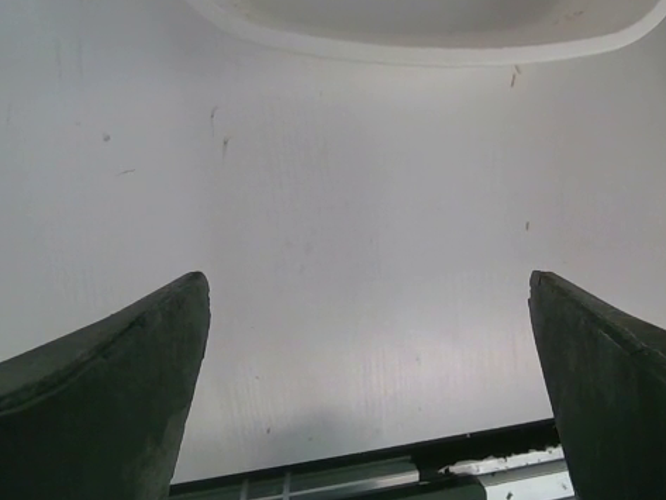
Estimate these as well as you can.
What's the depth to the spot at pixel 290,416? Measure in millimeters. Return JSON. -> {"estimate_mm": 354}
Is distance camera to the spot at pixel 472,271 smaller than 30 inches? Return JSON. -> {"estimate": true}
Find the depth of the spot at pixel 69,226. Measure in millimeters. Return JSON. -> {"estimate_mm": 325}
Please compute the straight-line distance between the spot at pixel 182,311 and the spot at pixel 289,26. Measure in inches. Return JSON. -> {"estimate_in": 9.3}
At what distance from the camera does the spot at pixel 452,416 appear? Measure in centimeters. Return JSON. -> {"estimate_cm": 36.6}
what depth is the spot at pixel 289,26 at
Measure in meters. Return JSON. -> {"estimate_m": 0.318}
